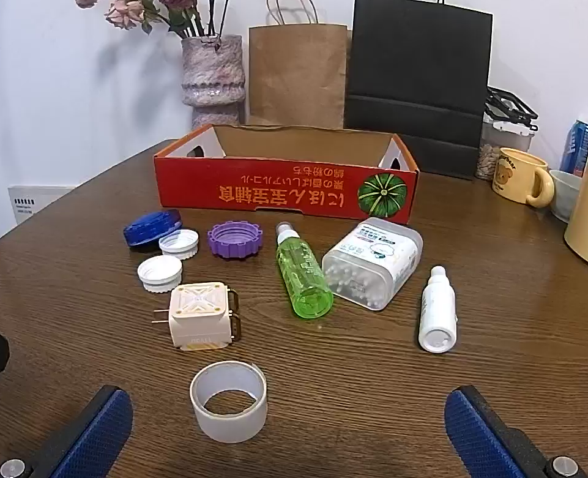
How far is the spot at <115, 204> from where the picture was taken?
[A] 24.7 centimetres
[B] 49.6 centimetres
[C] 12.3 centimetres
[D] 99.6 centimetres
-> [B]
What's the depth to the spot at <172, 416>?
[A] 20.4 centimetres
[B] 12.5 centimetres
-> [A]
The spot at <235, 138> further away than the spot at <89, 207>?
[A] Yes
[B] No
-> [A]
Tell me the distance from the camera to the spot at <331, 267>.
[A] 31.1 centimetres
[B] 8.8 centimetres
[C] 20.4 centimetres
[D] 13.4 centimetres
-> [A]
